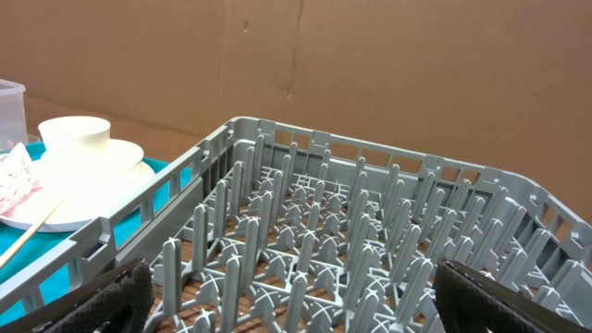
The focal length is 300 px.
Question: what depth is the point at (222, 154) at
(Unit: inches) Roughly is fine. Write numbers in words.
Answer: eighteen inches

Question: Range to the point at (398, 77)? (Unit: inches) Roughly is fine. Write numbers in words.
Answer: twenty-one inches

Question: Is the point at (355, 162) more in the foreground than the point at (225, 316)? Answer yes or no.
Answer: no

